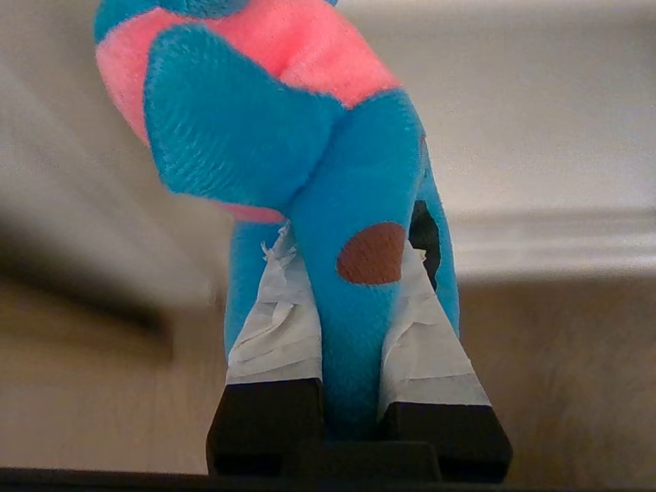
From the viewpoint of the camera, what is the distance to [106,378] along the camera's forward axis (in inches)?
29.20

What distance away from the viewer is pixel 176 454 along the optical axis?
2.340 feet

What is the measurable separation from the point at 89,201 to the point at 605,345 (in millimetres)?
850

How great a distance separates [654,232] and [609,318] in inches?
6.52

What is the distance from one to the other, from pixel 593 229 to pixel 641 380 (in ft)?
0.894

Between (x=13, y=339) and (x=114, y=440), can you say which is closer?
(x=13, y=339)

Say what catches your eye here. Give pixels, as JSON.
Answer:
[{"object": "teal-blue plush toy", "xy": [267, 115]}]

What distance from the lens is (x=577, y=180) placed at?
818mm

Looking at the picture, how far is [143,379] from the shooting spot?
2.438ft

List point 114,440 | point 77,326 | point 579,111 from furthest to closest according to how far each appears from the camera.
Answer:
point 579,111 > point 114,440 > point 77,326

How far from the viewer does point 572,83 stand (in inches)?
34.63

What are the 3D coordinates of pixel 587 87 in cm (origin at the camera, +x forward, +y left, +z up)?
(87.9, -49.1, 30.1)

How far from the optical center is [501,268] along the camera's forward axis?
0.772 meters

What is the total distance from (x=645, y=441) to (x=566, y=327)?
21.2 centimetres

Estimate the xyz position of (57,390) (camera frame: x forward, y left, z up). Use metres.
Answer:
(0.732, 0.471, -0.252)

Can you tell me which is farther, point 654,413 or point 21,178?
point 654,413

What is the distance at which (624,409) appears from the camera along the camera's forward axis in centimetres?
77.8

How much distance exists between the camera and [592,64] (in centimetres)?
89.7
